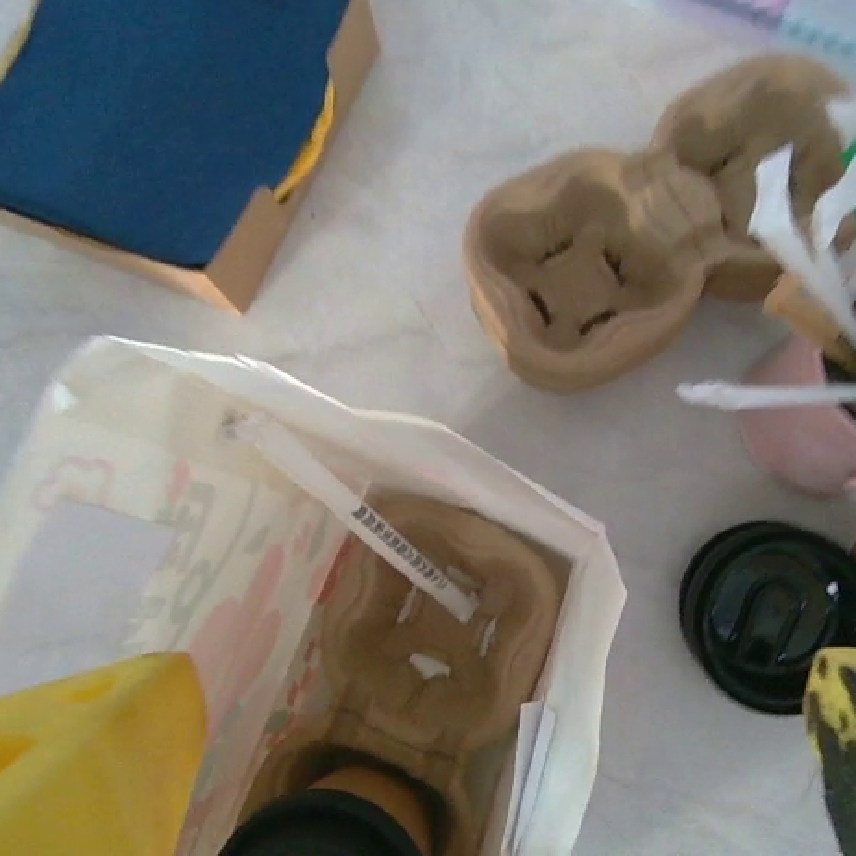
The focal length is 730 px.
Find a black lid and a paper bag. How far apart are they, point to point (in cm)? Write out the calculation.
Black lid: pixel (773, 592), depth ≈ 36.0 cm
Paper bag: pixel (141, 533), depth ≈ 18.0 cm
Difference in the image plane ≈ 23.5 cm
Depth difference = 36.0 - 18.0 = 18.0 cm
Distance = √(difference in the image plane² + depth difference²) = √(23.5² + 18.0²) = 29.6 cm
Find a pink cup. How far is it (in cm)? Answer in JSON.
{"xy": [816, 448], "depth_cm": 33.5}
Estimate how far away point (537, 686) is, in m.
0.339
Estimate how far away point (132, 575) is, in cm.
18.1
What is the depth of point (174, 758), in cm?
8.6
